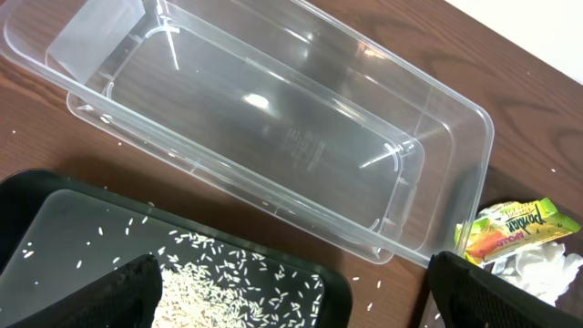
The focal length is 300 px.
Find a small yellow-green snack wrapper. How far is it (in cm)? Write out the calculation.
Position in the image: (515, 226)
Opposite edges: (508, 202), (525, 248)
Size in the image = sqrt((525 - 508)^2 + (248 - 202)^2) = 49 px
True size ≈ 5.0 cm
Distance = focal length * true size / size in the image = 300 * 5.0 / 49 = 30.6 cm
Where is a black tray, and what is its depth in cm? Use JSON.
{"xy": [27, 188], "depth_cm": 21.8}
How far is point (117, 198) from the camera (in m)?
0.243
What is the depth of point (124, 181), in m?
0.253
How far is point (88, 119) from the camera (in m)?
0.256
